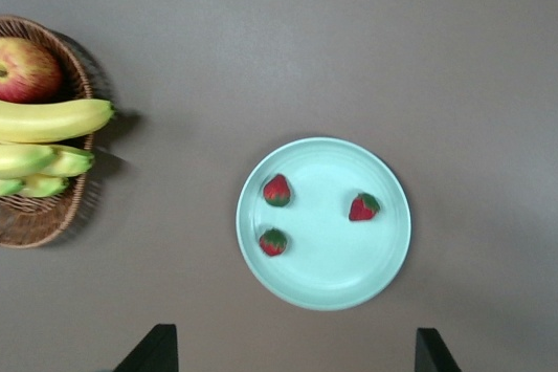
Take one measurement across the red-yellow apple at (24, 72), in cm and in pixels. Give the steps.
Real span ≈ 6.7 cm
Opposite edges: (24, 39), (24, 103)
Span in pixels = 103 - 39 = 64 px
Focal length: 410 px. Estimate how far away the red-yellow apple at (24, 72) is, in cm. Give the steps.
Distance = focal length * real span / span in pixels = 410 * 6.7 / 64 = 42.9 cm
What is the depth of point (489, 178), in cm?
44.9
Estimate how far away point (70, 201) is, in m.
0.492
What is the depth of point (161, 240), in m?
0.516
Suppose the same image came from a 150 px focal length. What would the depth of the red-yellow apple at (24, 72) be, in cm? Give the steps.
Distance = focal length * real span / span in pixels = 150 * 6.7 / 64 = 15.7 cm
